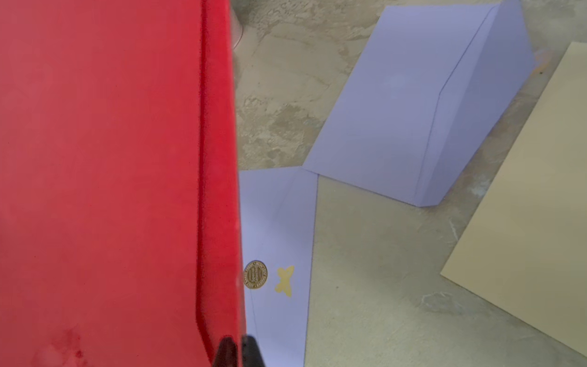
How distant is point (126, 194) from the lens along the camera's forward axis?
0.272ft

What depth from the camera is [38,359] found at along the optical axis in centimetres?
10.0

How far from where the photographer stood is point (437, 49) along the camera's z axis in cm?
35.7

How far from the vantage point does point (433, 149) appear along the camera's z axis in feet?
1.002

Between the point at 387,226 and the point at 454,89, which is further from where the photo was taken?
the point at 454,89

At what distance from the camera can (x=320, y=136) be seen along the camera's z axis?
1.140ft

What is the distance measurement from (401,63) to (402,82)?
0.025 metres

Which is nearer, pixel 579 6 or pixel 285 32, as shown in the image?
pixel 579 6

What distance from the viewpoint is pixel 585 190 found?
0.261 m

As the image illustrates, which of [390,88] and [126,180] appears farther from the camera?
[390,88]

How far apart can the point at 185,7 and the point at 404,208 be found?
0.838 ft

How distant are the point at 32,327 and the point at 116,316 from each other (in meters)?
0.029

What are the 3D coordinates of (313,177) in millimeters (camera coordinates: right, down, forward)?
(17, -5, 327)

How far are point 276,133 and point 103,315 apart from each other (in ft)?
0.953

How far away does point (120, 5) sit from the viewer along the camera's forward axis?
2.55 inches

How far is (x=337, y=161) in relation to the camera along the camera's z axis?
1.077 ft

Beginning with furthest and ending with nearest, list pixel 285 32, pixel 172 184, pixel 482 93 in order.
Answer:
pixel 285 32, pixel 482 93, pixel 172 184

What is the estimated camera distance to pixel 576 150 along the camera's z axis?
0.900ft

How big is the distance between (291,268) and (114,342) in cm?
19.7

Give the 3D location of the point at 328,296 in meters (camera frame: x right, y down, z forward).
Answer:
(0.026, 0.087, 0.272)

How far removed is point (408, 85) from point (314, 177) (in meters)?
0.129

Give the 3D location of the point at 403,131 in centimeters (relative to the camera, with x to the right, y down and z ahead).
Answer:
(10.0, -4.6, 32.3)

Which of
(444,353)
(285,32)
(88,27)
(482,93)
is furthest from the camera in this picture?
(285,32)
